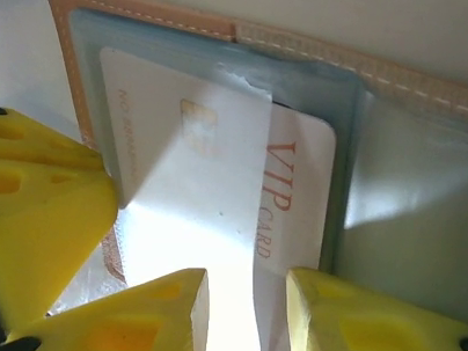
If I want to set a napkin beside the card lettered VIP seen at <299, 162> on the side away from the whitish card seen at <177, 197>, which side of the card lettered VIP seen at <299, 162> is that in the image, right or left?
Answer: right
If the wrist camera were aimed at the card lettered VIP seen at <299, 162>, which way should it pan to aim at the whitish card seen at <177, 197>, right or left?
Answer: left
